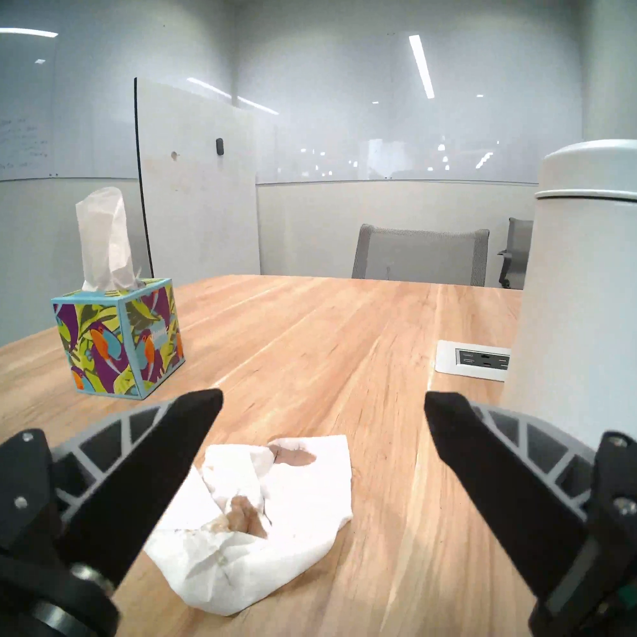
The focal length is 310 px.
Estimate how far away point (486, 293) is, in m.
0.853
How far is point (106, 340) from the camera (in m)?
0.342
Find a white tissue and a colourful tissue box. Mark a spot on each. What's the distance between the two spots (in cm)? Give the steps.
White tissue: pixel (219, 571), depth: about 16.0 cm
Colourful tissue box: pixel (119, 337), depth: about 33.9 cm
Gap across the image: about 21.2 cm
Depth gap = 33.9 - 16.0 = 17.9 cm
Straight-line distance = sqrt(gap across the image^2 + depth gap^2) = sqrt(21.2^2 + 17.9^2) = 27.7 cm
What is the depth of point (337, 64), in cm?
244.2
